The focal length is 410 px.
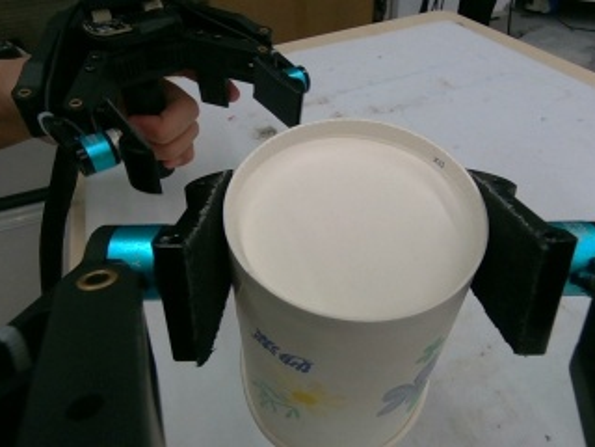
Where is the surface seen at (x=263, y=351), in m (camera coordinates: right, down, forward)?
(-0.008, 0.030, 0.094)

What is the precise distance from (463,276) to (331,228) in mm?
29

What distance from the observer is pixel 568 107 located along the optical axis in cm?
38.7

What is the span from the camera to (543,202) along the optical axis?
29.3cm

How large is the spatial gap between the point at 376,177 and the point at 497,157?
0.289 m

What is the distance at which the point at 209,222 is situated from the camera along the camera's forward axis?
86 millimetres

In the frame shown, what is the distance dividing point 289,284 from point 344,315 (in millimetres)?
13

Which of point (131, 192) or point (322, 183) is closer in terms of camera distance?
point (322, 183)

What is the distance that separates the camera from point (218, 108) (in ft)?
1.435

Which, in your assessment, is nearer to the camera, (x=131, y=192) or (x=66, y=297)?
(x=66, y=297)

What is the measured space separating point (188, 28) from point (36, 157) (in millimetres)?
1589

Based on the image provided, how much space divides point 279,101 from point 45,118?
10.3 centimetres

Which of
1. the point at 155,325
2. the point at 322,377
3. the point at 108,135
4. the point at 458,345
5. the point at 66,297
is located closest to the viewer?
the point at 66,297

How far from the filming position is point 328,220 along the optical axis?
3.53 inches

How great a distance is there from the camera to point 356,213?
0.297 ft

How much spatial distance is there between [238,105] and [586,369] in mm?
417

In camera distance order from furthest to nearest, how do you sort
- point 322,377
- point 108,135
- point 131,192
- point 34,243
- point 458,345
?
point 34,243 → point 131,192 → point 458,345 → point 108,135 → point 322,377

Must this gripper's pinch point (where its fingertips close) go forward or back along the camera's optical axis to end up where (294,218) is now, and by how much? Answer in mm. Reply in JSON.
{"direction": "back", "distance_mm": 22}

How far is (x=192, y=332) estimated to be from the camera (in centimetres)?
8.0

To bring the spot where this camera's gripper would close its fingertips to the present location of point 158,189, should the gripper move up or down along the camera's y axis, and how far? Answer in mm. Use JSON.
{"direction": "up", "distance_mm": 20}

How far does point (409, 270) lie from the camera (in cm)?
8.2

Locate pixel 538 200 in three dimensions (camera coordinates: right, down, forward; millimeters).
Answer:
(181, -18, 295)

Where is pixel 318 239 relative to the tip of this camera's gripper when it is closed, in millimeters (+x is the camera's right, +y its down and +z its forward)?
(-9, -3, -25)

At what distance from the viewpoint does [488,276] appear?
0.090 m

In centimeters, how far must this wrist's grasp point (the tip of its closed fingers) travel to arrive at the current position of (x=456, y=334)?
14.6

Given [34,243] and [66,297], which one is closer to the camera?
[66,297]

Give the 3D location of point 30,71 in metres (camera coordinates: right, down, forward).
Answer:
(-0.114, -0.065, 0.177)
